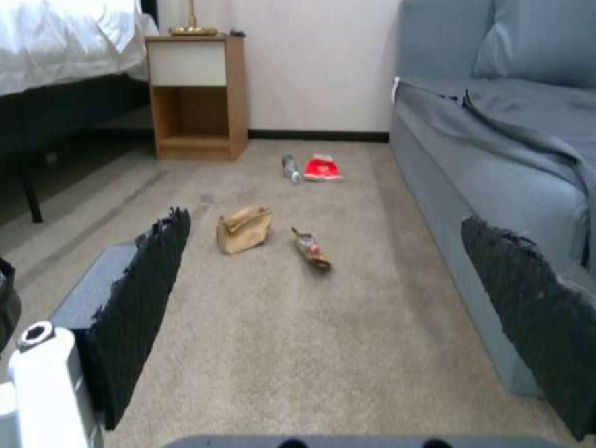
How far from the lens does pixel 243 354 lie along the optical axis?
0.633 metres

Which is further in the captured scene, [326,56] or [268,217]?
[326,56]

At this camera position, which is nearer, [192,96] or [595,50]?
[595,50]

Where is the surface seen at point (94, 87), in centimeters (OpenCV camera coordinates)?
(-80.9, -40.7, 128.3)

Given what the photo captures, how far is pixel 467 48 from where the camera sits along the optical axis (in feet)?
5.107

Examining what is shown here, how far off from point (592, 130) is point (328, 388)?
1.869 ft

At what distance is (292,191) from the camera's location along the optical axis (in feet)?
4.301

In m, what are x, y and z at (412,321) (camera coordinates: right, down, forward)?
(0.251, 0.159, 0.710)

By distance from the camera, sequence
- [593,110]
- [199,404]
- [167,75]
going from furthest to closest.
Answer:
[167,75] → [593,110] → [199,404]

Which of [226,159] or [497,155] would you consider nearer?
[497,155]

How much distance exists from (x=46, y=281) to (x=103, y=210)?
1.260 ft

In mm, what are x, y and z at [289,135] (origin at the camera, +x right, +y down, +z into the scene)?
(-50, -394, 1950)

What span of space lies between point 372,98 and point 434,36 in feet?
1.290

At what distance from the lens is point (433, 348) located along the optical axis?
2.123 feet

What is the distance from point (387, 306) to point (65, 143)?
6.615 ft

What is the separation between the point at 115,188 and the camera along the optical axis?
4.373 ft

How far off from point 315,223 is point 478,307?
537 millimetres

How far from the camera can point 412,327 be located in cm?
69.5

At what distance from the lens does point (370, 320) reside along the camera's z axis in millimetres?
713

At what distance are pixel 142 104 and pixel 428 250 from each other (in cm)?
148.6

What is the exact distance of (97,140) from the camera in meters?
1.974

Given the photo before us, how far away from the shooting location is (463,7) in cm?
153.2

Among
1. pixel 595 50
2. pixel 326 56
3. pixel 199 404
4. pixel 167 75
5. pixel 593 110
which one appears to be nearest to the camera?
pixel 199 404
